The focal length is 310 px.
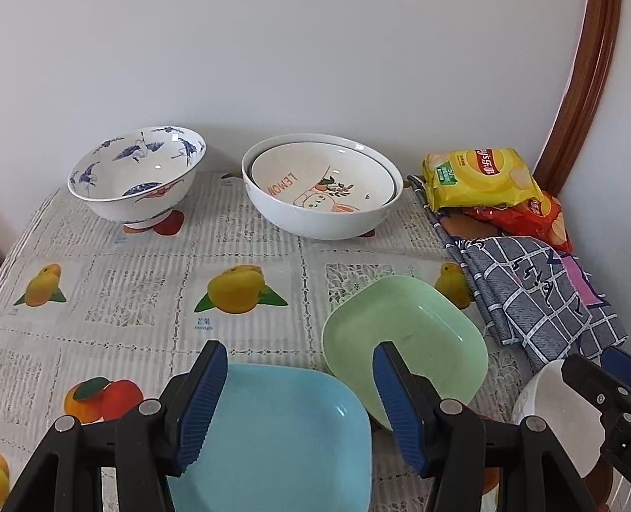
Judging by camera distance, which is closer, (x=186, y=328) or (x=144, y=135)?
(x=186, y=328)

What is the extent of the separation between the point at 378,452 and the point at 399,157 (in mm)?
443

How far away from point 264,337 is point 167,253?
0.497 feet

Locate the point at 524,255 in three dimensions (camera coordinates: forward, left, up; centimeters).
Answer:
(33.5, -27.4, 0.5)

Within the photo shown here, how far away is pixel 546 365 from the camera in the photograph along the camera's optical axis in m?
0.21

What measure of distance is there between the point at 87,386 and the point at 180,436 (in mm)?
227

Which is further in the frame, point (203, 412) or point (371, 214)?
point (371, 214)

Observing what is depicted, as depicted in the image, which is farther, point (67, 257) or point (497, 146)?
point (497, 146)

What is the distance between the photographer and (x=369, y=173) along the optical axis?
1.337 ft

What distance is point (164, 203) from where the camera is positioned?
1.003 feet

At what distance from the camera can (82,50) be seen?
266 millimetres

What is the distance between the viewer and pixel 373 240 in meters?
0.38

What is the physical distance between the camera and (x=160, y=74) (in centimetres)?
33.4

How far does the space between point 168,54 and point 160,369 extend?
0.39 metres

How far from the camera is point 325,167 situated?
0.43 meters

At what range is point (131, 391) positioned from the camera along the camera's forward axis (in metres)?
0.21

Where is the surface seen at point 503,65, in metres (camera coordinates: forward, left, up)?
(0.382, -0.330, 0.333)
